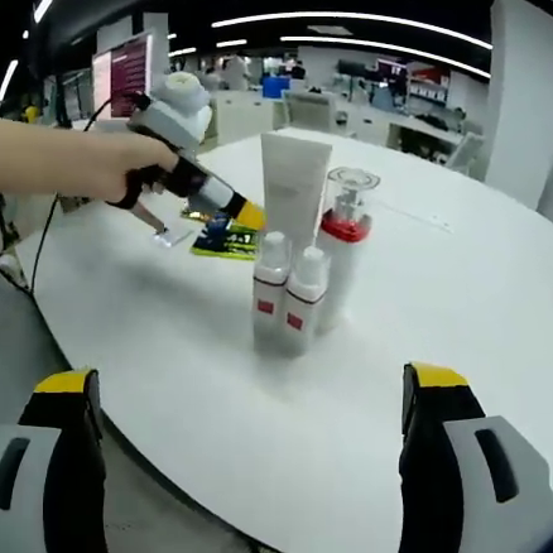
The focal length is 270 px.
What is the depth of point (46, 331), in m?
0.268
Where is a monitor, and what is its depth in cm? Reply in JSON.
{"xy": [125, 73], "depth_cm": 50.3}
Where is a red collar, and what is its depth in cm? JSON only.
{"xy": [347, 227], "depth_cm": 20.3}
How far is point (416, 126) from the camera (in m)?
1.885
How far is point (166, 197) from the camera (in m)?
0.547
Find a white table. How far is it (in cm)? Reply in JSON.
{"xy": [457, 328], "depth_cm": 25.9}
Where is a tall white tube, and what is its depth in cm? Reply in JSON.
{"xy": [292, 190], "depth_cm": 21.8}
